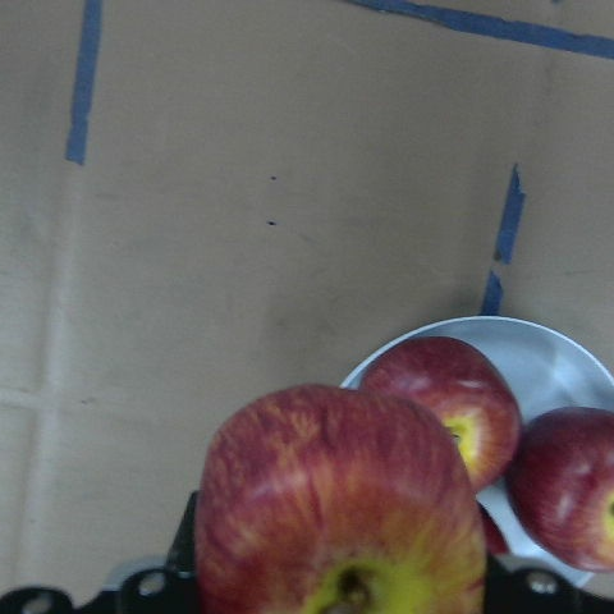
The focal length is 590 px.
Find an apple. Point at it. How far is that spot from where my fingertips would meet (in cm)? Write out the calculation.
Where the fingertips would meet: at (312, 522), depth ≈ 16.0 cm
Apple: at (335, 508), depth ≈ 11.7 cm
Forward = object depth - fingertip depth = 11.7 - 16.0 = -4.3 cm
Right of the fingertips ≈ 0.1 cm
Down from the fingertips ≈ -1.9 cm
Straight-line distance = √(forward² + right² + down²) = √((-4.3)² + 0.1² + (-1.9)²) = 4.7 cm
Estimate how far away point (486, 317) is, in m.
0.304
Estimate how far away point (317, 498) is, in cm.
11.8
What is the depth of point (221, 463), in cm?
13.2
